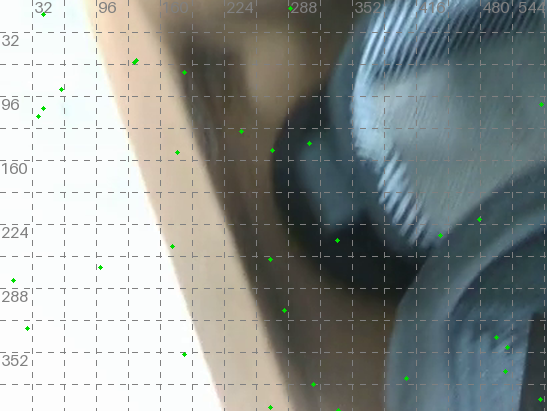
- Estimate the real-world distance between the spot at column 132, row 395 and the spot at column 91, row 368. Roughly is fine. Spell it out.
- Two centimetres
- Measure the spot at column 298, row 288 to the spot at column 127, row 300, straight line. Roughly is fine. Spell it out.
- Six centimetres
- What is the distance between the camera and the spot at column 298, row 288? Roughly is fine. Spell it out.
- Twenty-seven centimetres
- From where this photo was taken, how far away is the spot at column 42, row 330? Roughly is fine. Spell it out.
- Twenty-nine centimetres
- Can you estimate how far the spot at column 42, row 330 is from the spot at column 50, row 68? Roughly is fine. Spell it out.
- Ten centimetres
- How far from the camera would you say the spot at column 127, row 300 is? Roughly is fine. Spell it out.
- Twenty-nine centimetres
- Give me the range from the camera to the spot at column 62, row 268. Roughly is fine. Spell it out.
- Twenty-nine centimetres
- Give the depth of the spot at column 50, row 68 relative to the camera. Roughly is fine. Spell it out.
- Thirty centimetres
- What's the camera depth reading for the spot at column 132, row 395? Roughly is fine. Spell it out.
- Twenty-eight centimetres
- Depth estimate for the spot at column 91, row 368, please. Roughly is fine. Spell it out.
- Twenty-nine centimetres
